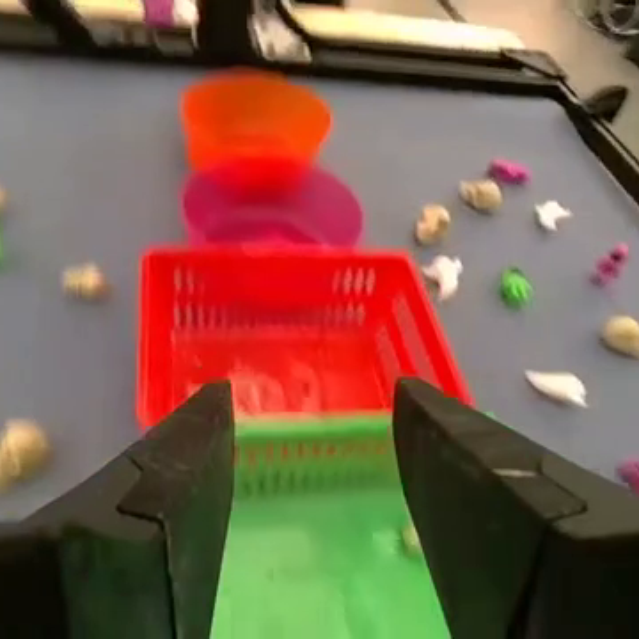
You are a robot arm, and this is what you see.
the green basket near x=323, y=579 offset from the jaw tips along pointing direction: 10.7 cm
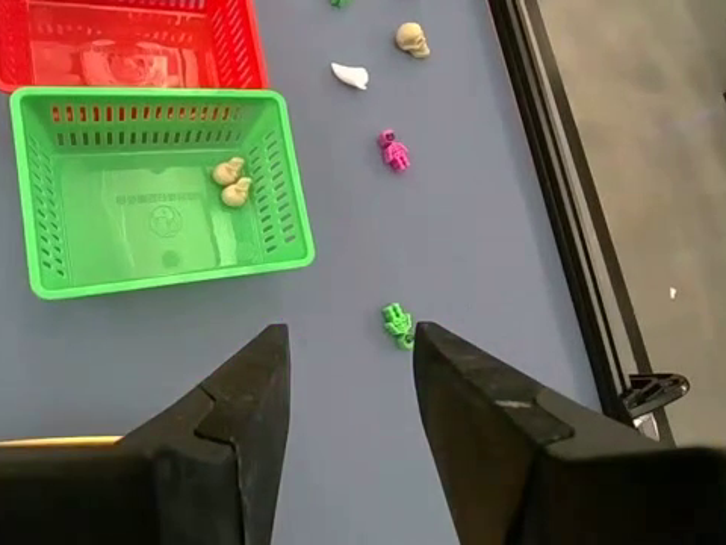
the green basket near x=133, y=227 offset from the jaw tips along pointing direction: 20.8 cm
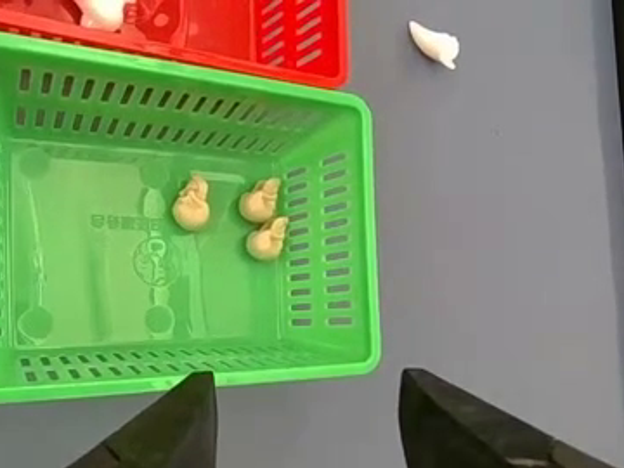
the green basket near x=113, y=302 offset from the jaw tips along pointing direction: 12.8 cm
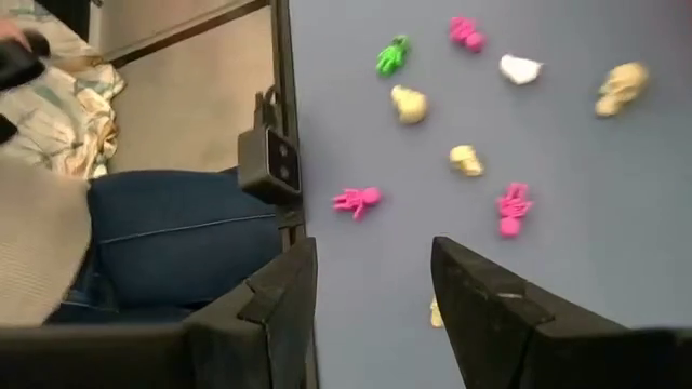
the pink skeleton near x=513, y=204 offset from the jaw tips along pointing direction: 11.1 cm
